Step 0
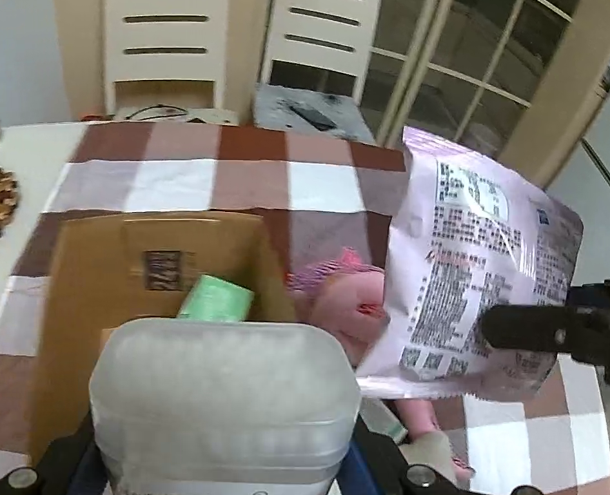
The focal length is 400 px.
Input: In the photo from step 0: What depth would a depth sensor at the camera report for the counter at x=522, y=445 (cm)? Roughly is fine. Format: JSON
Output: {"result_cm": 39}
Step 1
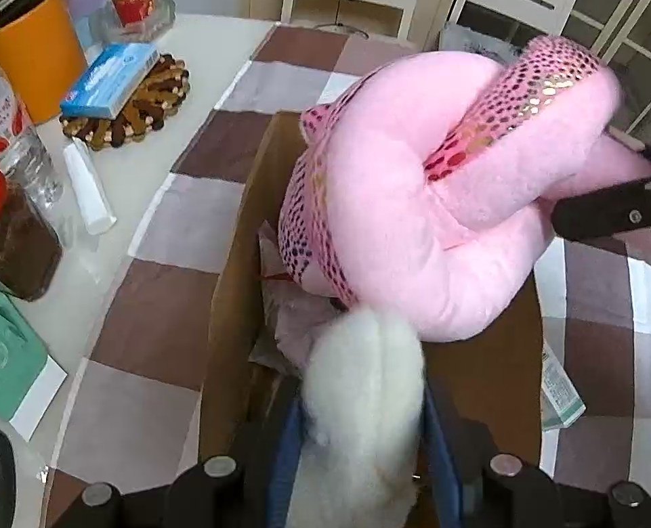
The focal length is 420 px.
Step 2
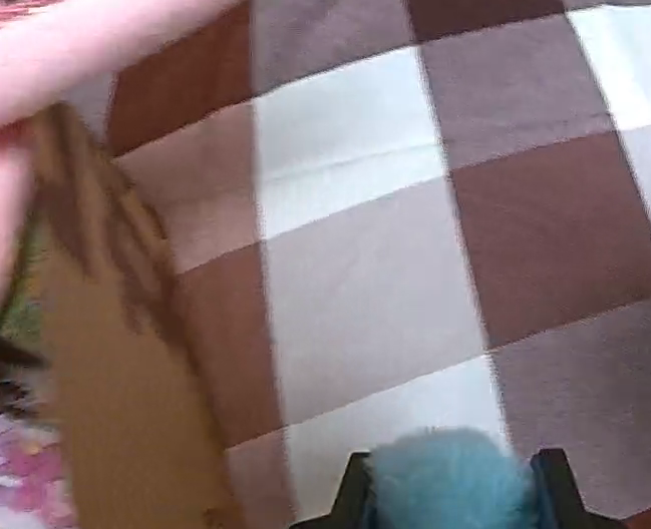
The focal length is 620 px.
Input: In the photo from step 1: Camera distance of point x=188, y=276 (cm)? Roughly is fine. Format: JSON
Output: {"result_cm": 35}
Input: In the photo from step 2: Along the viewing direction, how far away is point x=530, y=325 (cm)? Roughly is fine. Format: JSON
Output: {"result_cm": 29}
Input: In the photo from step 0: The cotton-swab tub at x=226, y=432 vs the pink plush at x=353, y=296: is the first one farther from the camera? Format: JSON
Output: {"result": false}
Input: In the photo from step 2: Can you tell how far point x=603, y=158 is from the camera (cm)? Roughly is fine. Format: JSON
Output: {"result_cm": 31}
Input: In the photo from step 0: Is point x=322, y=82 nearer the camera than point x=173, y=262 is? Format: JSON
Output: {"result": false}
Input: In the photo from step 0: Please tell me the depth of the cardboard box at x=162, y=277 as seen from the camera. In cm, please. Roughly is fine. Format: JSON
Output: {"result_cm": 29}
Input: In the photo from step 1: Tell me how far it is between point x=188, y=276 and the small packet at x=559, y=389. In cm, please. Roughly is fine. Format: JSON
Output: {"result_cm": 33}
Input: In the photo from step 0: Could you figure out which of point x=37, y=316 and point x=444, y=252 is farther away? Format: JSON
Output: {"result": "point x=37, y=316"}
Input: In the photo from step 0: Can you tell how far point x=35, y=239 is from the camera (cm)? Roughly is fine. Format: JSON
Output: {"result_cm": 39}
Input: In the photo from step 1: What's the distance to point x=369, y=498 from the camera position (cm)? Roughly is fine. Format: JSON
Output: {"result_cm": 9}
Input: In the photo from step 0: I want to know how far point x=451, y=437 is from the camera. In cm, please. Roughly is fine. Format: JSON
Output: {"result_cm": 37}
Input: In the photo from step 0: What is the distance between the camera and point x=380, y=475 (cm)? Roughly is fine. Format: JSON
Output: {"result_cm": 8}
